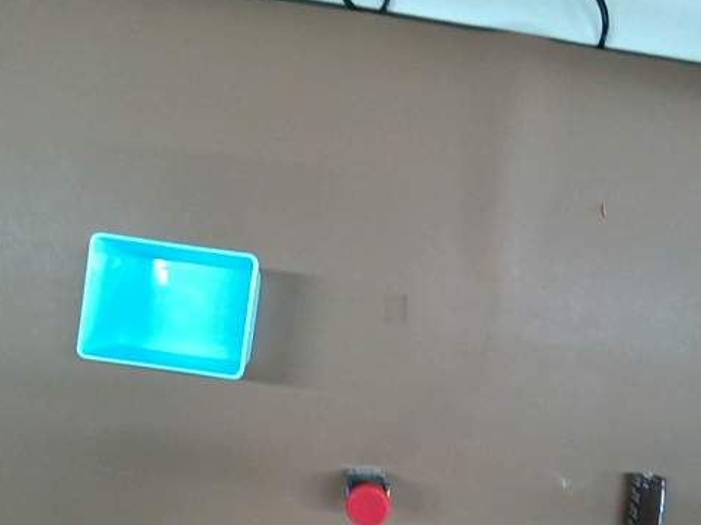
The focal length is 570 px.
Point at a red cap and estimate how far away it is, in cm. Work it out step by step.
Pixel: (370, 501)
Edge pixels: (346, 505), (390, 505)
Size in the image = 390 - 346 = 44 px
Real size ≈ 3.8 cm
Distance = focal length × real size / size in the image = 570 × 3.8 / 44 = 49.2 cm
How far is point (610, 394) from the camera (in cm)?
56.9
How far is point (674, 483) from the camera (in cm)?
57.4
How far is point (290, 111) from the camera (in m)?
0.55
